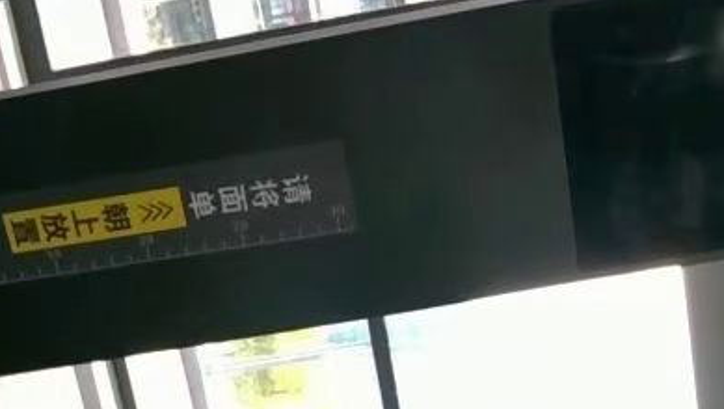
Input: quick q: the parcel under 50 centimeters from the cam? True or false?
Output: parcel not found
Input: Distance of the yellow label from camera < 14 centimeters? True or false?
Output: false
